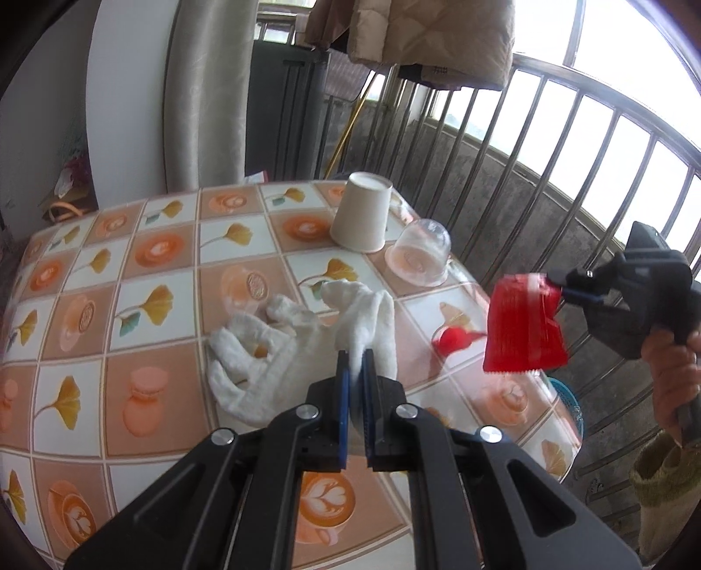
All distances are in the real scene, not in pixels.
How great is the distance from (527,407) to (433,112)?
135.0 centimetres

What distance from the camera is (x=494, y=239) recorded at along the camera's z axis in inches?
37.63

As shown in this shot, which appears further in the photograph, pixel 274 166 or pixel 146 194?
pixel 274 166

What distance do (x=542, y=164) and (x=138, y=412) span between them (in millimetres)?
1103

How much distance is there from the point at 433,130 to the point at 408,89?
32.5 cm

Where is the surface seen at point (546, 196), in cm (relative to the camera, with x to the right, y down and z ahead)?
(69.7, -34.8, 71.8)

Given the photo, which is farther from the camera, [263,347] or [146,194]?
[146,194]

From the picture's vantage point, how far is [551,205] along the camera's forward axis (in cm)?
70.9

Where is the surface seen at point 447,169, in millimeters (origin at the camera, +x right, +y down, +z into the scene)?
(439, -562, 1056)

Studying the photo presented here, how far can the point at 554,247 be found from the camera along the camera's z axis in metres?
0.678

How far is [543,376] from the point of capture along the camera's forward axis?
0.243 meters

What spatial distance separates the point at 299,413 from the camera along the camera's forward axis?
76mm

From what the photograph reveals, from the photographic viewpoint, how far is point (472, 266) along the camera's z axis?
3.534 feet

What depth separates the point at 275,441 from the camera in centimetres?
6.3

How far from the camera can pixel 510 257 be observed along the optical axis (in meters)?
0.911

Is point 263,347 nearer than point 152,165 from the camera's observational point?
Yes

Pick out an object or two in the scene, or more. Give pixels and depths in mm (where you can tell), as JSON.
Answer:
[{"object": "paper cup", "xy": [361, 215], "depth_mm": 299}, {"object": "clear plastic cup", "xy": [420, 254]}, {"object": "table", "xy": [131, 272], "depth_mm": 227}, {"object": "small red scrap", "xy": [451, 340], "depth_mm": 237}, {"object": "blue basket", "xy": [567, 403]}, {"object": "red wrapper", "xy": [523, 327]}]

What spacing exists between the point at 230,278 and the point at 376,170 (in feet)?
4.887
